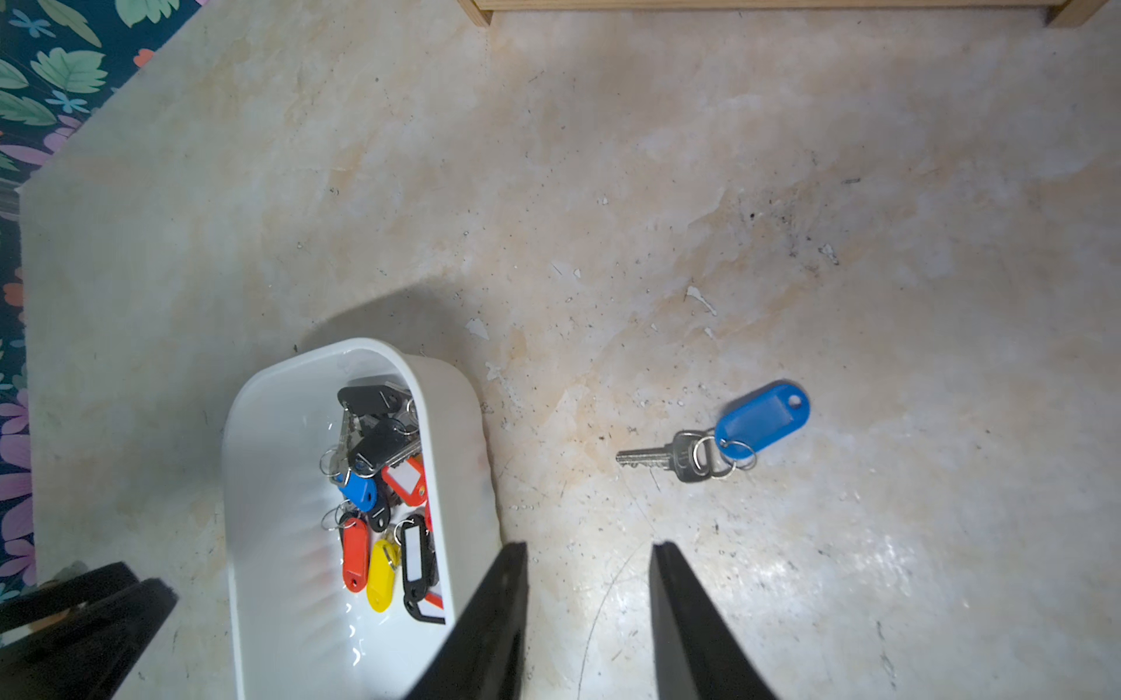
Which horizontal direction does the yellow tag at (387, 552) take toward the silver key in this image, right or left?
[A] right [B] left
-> A
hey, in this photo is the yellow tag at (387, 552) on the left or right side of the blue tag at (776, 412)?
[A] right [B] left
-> B
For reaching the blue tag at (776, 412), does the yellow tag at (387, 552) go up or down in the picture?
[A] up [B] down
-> A
